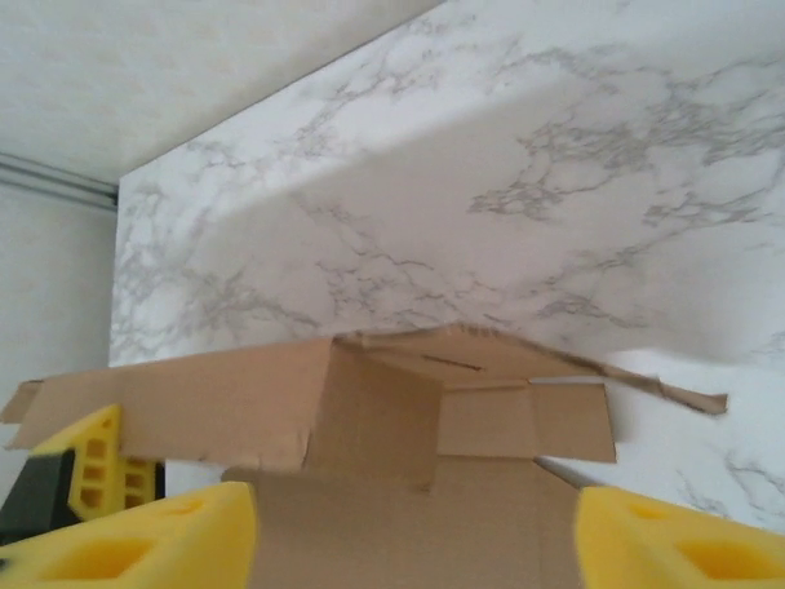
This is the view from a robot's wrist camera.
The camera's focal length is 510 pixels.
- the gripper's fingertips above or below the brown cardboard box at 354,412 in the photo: below
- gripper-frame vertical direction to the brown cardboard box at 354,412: down
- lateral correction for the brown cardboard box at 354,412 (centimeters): 2.2 left
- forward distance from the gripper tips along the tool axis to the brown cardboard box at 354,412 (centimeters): 7.5
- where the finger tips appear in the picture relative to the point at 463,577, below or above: above
